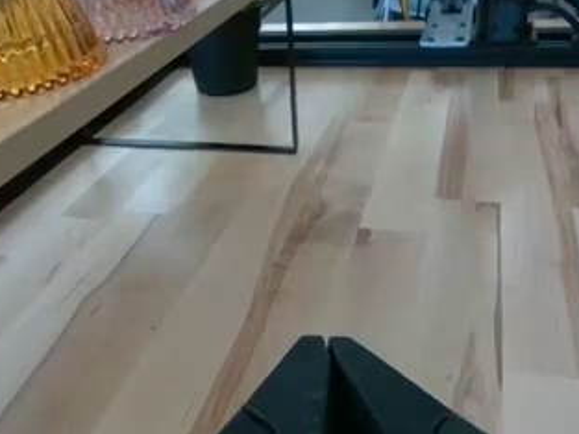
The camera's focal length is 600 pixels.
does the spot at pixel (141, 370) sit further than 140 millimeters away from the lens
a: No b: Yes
b

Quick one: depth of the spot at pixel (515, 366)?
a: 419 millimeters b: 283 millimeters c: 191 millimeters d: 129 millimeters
b

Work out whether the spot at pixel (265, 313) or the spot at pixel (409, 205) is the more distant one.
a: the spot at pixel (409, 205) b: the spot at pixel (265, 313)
a

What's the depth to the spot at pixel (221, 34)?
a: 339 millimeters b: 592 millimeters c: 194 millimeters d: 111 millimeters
b

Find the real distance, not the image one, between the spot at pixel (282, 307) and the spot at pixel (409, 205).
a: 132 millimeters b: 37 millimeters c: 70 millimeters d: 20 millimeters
a

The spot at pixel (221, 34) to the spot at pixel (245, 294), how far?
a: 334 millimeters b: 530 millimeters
a

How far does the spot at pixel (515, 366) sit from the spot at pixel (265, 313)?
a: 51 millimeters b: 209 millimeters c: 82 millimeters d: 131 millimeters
d

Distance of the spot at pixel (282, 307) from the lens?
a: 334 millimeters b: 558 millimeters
a

